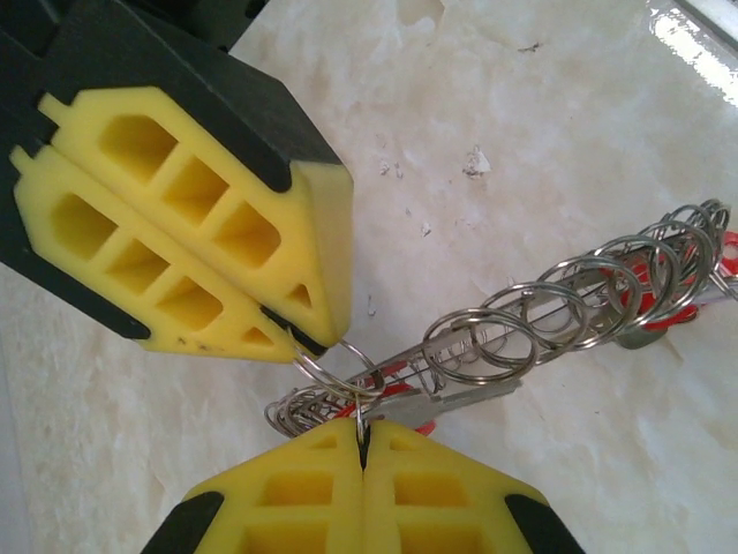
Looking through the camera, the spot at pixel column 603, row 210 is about 0.195 meters away.
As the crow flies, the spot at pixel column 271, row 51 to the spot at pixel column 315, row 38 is 0.042 meters.
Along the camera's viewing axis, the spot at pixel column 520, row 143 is 0.219 meters out.
